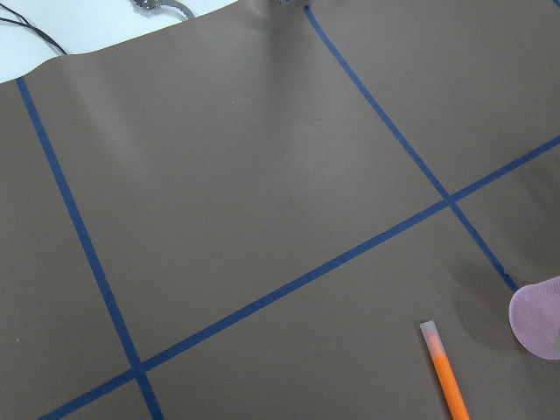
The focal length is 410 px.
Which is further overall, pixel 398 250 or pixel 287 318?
pixel 398 250

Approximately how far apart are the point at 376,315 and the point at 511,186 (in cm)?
25.2

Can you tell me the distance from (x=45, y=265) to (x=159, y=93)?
251 millimetres

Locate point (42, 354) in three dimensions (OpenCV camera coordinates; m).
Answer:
(-0.236, 0.142, 0.402)

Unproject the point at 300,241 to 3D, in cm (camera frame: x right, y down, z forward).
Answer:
(2.4, 3.4, 47.0)

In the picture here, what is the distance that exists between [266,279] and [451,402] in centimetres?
22.6

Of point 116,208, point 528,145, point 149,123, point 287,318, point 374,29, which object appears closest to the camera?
point 287,318

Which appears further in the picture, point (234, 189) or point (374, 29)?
point (374, 29)

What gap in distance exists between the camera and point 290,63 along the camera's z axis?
56.6 cm

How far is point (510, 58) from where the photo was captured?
0.605m

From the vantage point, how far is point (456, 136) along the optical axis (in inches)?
21.40

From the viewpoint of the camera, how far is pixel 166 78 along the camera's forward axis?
538mm

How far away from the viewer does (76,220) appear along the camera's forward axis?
0.456 metres

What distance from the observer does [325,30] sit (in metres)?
0.594

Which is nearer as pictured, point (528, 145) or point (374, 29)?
point (528, 145)

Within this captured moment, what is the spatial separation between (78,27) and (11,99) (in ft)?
0.828

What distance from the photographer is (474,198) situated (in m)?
0.510

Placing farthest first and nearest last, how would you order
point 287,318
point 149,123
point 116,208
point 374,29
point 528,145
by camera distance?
point 374,29 → point 528,145 → point 149,123 → point 116,208 → point 287,318

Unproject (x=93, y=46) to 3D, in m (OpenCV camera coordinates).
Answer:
(-0.313, -0.276, 0.678)

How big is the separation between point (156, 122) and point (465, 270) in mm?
417

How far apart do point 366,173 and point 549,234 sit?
23.7cm

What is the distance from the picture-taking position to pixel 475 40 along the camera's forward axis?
613mm

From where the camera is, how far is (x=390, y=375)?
0.423 m
